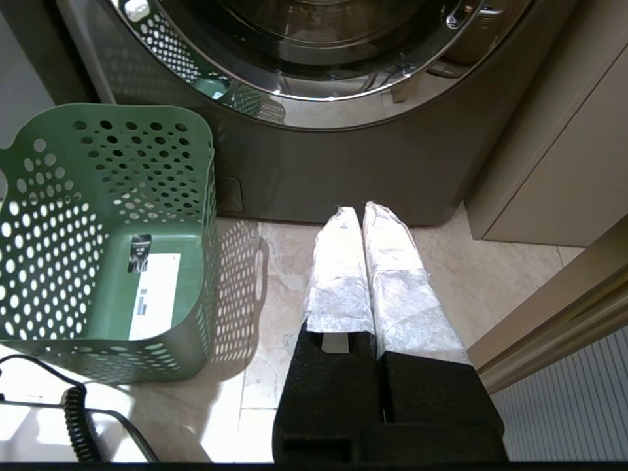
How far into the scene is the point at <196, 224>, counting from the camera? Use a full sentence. As far as I can tell, the point at <196, 224> is 872 mm from the camera.
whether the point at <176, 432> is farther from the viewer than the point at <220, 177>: No.
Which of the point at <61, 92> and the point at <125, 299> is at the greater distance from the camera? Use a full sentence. As for the point at <61, 92> and the point at <125, 299>, the farther away is the point at <125, 299>.
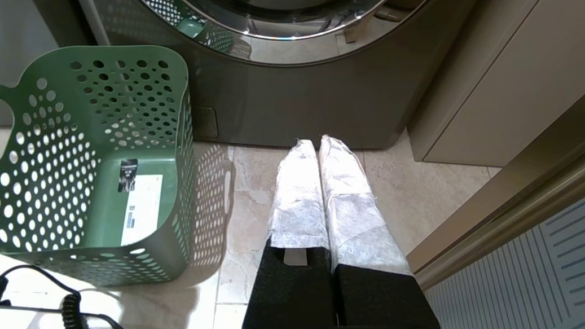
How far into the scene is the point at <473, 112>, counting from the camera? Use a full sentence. As far as I can tell, the point at <473, 112> is 778 mm from the camera.
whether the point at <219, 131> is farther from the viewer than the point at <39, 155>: Yes.
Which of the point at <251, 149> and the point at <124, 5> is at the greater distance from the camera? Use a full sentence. As for the point at <251, 149> and the point at <124, 5>, the farther away is the point at <251, 149>.
